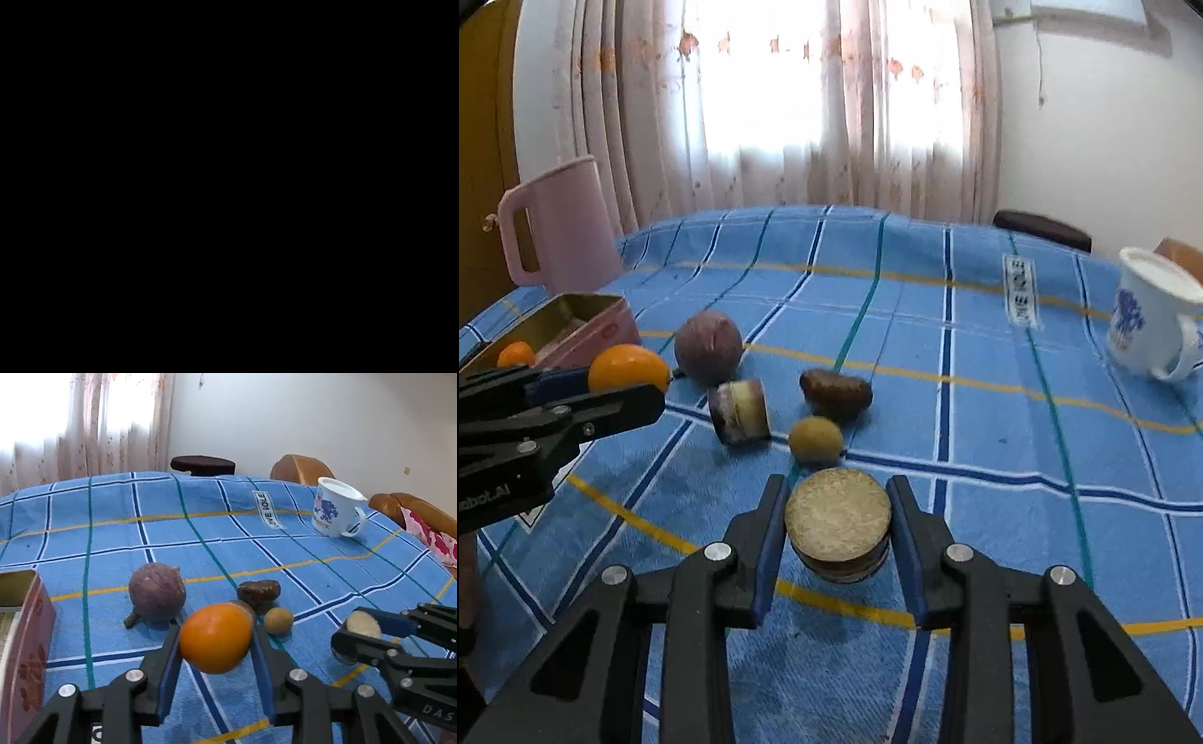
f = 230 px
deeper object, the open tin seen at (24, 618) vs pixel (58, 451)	pixel (58, 451)
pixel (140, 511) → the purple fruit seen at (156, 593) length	22.3 centimeters
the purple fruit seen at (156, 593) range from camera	16.4 centimeters
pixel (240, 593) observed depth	21.4 centimeters
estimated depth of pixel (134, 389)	139.8 centimeters
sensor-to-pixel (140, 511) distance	34.2 centimeters
